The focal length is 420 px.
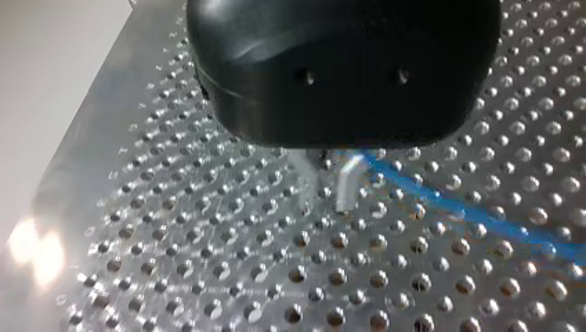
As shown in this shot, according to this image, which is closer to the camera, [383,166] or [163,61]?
[383,166]

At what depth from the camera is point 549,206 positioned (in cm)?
21.7

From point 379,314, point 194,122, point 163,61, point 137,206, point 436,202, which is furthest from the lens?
point 163,61

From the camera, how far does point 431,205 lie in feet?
0.742

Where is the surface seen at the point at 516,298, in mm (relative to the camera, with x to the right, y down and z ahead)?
(101, 55, 195)

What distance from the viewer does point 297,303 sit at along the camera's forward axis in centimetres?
20.5

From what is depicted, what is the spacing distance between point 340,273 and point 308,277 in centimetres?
1.6

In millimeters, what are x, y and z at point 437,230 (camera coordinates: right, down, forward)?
(73, 27, 220)

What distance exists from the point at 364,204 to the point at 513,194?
0.078m

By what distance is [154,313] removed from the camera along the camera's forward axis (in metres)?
0.211

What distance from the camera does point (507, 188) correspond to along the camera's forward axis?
0.226 meters

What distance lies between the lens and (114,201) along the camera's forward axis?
0.831 feet

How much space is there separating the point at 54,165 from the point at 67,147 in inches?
0.59

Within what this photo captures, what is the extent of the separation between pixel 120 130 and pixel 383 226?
0.186 meters

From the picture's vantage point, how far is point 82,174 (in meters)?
0.267

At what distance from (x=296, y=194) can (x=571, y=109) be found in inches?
6.75

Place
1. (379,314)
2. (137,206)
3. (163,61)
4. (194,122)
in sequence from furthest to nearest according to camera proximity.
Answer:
1. (163,61)
2. (194,122)
3. (137,206)
4. (379,314)

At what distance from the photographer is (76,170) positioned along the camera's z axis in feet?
0.883

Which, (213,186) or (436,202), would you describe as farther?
(213,186)

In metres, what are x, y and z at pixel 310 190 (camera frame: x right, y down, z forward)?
(0.007, 0.006, 0.241)

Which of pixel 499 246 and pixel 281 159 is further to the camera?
pixel 281 159

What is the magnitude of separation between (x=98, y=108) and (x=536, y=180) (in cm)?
28.4

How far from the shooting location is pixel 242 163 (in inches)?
10.16
